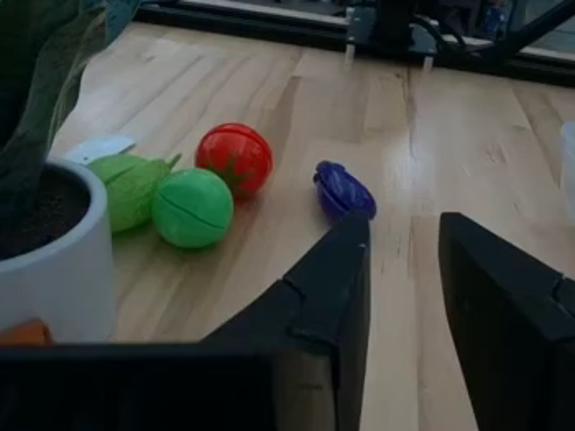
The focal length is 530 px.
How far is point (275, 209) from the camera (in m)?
0.39
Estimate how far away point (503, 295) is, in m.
0.07
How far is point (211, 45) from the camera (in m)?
0.69
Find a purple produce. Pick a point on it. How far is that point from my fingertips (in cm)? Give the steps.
Where the fingertips would meet: at (408, 241), depth ~ 11.0 cm
Purple produce: at (342, 191), depth ~ 37.0 cm
Ahead = object depth - fingertip depth = 37.0 - 11.0 = 26.0 cm
Right of the fingertips ~ -2.1 cm
Down from the fingertips ~ 1.1 cm
Total distance = sqrt(ahead**2 + right**2 + down**2) = sqrt(26.0**2 + (-2.1)**2 + 1.1**2) = 26.1 cm
